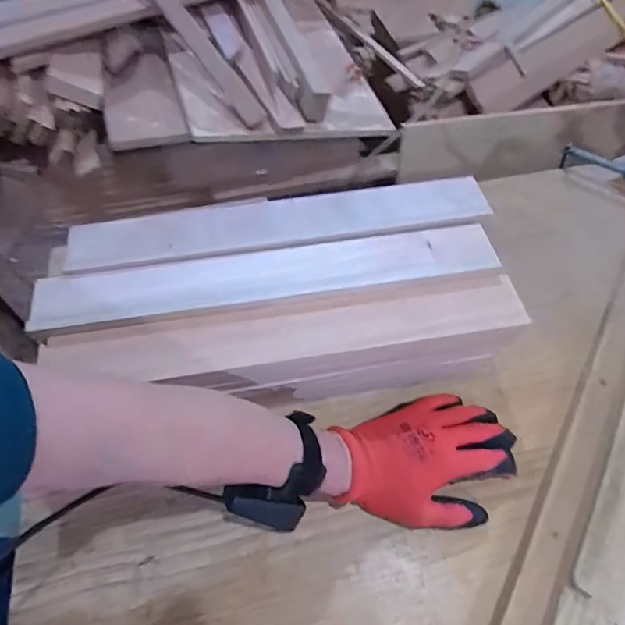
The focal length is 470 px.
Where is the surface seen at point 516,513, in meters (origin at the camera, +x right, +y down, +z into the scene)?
(0.190, 0.188, 0.439)

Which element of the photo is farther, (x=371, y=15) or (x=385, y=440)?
(x=371, y=15)

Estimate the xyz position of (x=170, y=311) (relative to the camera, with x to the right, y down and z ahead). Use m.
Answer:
(-0.131, -0.001, 0.438)

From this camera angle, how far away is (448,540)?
1.407ft

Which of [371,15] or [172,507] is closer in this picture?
[172,507]

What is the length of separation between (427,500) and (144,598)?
26.0cm

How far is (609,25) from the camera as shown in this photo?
4.009 feet

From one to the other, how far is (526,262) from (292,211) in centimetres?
32.0

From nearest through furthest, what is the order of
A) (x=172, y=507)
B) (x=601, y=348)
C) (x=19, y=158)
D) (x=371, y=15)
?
1. (x=172, y=507)
2. (x=601, y=348)
3. (x=19, y=158)
4. (x=371, y=15)

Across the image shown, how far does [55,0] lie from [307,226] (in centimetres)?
78.5

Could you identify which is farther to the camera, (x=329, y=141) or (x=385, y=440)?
(x=329, y=141)

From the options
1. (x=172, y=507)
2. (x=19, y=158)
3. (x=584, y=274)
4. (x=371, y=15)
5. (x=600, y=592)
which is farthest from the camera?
(x=371, y=15)

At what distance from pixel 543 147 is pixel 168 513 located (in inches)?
41.31

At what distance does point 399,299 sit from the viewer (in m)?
0.457

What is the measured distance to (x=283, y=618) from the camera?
397mm

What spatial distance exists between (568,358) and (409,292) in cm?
22.9

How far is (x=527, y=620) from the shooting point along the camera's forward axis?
0.382 m

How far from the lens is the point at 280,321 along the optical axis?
1.454 feet

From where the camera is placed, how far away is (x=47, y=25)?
0.851m

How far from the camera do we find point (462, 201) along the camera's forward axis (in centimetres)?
50.9

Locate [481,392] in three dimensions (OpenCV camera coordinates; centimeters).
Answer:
(18.1, 8.6, 50.8)

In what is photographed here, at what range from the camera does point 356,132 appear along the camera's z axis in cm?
97.7

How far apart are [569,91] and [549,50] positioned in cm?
11.9
